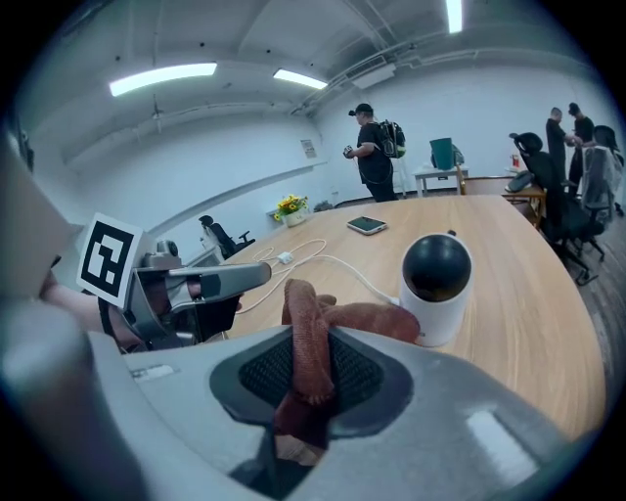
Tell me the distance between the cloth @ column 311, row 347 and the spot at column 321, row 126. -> 17.1 ft.
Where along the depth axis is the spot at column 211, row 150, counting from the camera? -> 6.8 ft.
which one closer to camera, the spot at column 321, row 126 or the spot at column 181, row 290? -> The spot at column 181, row 290.
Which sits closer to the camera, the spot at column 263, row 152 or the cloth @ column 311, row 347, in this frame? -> The cloth @ column 311, row 347.
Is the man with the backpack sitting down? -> No, he is standing.
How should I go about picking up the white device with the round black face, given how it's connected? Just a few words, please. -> Grip its body gently, minding the cable.
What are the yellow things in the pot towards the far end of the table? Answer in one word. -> Flowers
